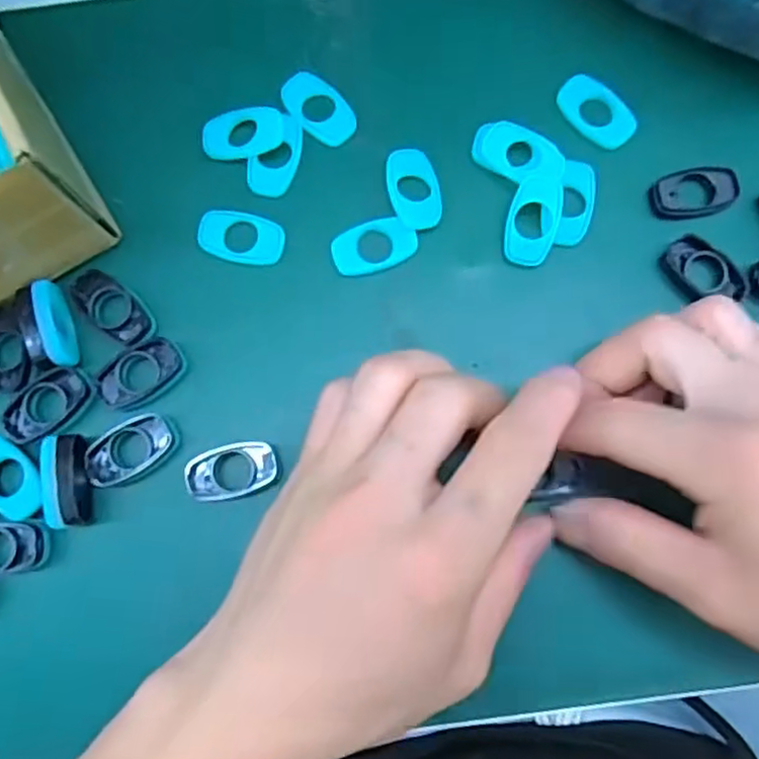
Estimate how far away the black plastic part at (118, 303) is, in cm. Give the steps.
Edges: (75, 279), (150, 337)
Actual size ~ 3.6 cm
Size in pixels = sqrt((150 - 75)**2 + (337 - 279)**2) = 95 px
Focal length ~ 680 px
Depth = focal length * actual size / size in pixels = 680 * 3.6 / 95 = 25.8 cm
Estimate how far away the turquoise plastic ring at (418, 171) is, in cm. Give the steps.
Edges: (403, 149), (424, 231)
Actual size ~ 3.2 cm
Size in pixels = sqrt((424 - 403)**2 + (231 - 149)**2) = 85 px
Depth = focal length * actual size / size in pixels = 680 * 3.2 / 85 = 25.6 cm
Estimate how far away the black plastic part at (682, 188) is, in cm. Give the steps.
Edges: (648, 200), (739, 185)
Actual size ~ 3.5 cm
Size in pixels = sqrt((739 - 648)**2 + (200 - 185)**2) = 92 px
Depth = focal length * actual size / size in pixels = 680 * 3.5 / 92 = 25.9 cm
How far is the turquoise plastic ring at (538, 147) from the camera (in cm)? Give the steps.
Edges: (475, 134), (562, 174)
Actual size ~ 3.6 cm
Size in pixels = sqrt((562 - 475)**2 + (174 - 134)**2) = 96 px
Depth = focal length * actual size / size in pixels = 680 * 3.6 / 96 = 25.5 cm
